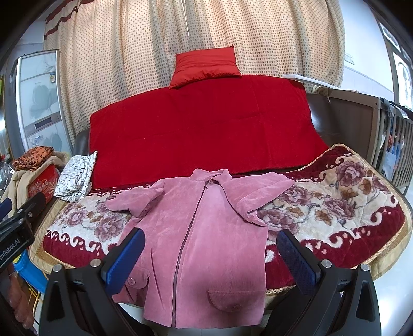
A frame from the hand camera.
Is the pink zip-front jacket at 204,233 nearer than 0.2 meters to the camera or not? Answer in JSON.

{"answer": false}

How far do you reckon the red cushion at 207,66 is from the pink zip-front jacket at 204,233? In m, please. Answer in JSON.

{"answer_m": 0.860}

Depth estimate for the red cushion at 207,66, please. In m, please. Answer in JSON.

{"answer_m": 0.730}

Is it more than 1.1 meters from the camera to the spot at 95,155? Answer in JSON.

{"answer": false}

